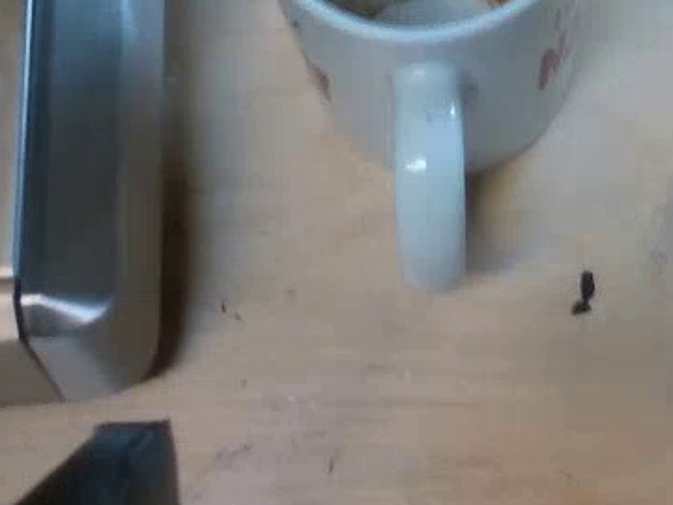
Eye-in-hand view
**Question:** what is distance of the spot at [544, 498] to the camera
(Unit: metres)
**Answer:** 0.313

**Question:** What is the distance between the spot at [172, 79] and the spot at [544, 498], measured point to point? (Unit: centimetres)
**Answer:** 17.0

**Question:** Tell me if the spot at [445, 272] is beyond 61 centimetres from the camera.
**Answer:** no

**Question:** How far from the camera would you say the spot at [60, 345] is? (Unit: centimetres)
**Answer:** 29.5

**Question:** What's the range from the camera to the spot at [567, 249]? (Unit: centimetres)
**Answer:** 33.1

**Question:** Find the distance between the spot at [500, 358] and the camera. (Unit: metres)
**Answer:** 0.325

